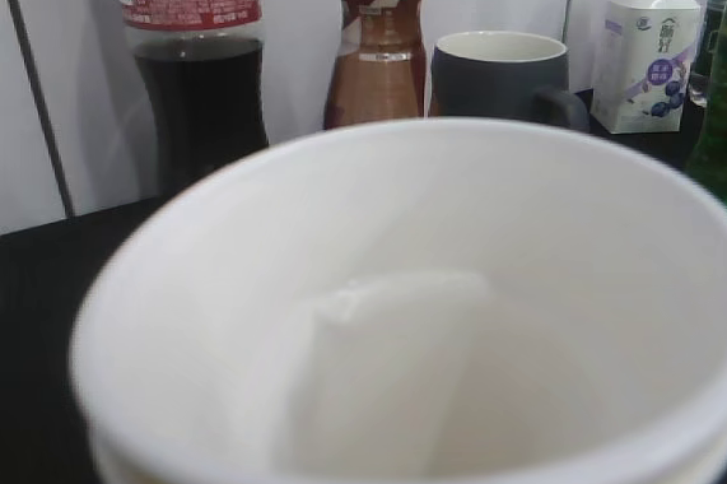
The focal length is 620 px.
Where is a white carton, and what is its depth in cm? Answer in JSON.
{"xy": [642, 50], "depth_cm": 42.8}
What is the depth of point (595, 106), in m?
0.487
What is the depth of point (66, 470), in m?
0.193
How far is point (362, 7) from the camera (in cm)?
25.1
